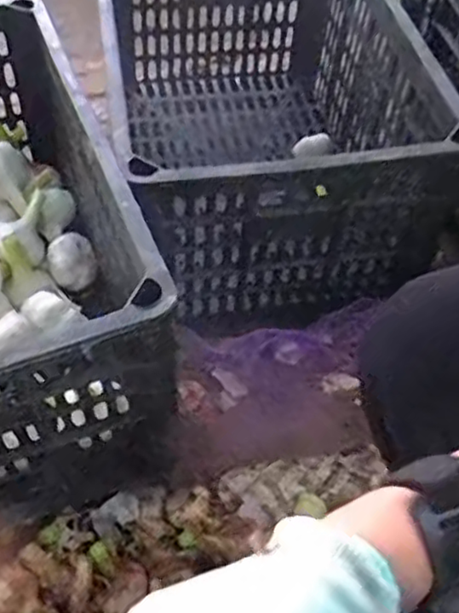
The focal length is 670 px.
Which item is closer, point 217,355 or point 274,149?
point 217,355

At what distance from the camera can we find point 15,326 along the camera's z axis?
0.572m

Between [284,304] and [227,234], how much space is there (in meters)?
0.143

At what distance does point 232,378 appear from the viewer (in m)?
0.684

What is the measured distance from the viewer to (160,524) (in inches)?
25.02

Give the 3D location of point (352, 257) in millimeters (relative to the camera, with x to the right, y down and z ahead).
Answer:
(121, -49, 669)

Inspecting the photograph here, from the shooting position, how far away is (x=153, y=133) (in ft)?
2.921

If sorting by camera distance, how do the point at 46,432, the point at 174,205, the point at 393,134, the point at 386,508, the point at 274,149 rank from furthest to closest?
the point at 274,149
the point at 393,134
the point at 174,205
the point at 46,432
the point at 386,508

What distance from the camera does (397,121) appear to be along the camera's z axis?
71.4cm

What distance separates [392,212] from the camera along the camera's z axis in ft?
2.006

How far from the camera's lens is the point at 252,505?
2.278 feet

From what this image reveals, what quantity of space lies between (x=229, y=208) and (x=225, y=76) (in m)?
0.487

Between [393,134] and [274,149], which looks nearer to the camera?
[393,134]

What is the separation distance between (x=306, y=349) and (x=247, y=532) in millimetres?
195

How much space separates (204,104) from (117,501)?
22.34 inches

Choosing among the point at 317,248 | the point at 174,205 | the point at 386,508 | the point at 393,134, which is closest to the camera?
the point at 386,508

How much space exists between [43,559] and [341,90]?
65.5 centimetres

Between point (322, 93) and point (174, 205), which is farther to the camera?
point (322, 93)

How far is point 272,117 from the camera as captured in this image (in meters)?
0.947

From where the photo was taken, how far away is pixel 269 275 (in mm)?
670

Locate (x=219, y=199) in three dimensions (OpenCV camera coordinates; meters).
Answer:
(-0.009, -0.090, 0.563)

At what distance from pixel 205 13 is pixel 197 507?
64.4 centimetres

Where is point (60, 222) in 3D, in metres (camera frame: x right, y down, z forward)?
(-0.186, -0.092, 0.723)
